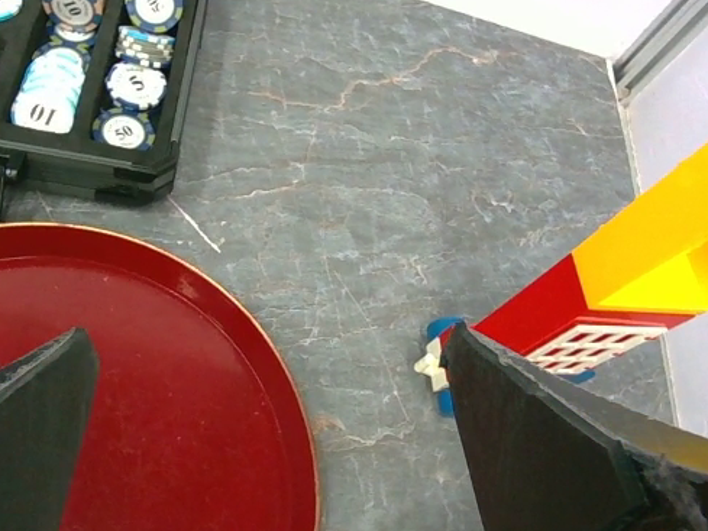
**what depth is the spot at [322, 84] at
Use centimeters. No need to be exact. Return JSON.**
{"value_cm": 53}

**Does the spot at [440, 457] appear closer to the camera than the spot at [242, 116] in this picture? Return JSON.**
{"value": true}

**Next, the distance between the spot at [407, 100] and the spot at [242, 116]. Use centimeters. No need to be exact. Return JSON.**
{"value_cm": 15}

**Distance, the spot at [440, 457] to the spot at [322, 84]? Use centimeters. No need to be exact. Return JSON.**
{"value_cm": 31}

